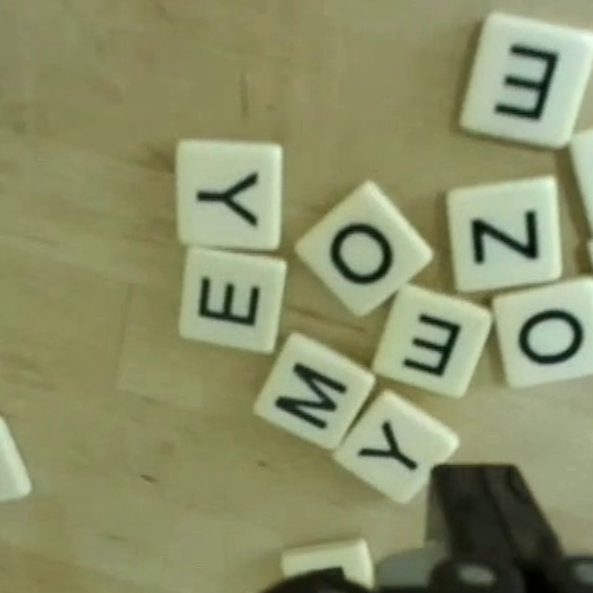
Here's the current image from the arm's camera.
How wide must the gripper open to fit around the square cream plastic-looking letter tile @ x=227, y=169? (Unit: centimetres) 1.9 cm.
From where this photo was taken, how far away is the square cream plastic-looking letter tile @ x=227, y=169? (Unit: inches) 7.1 in.
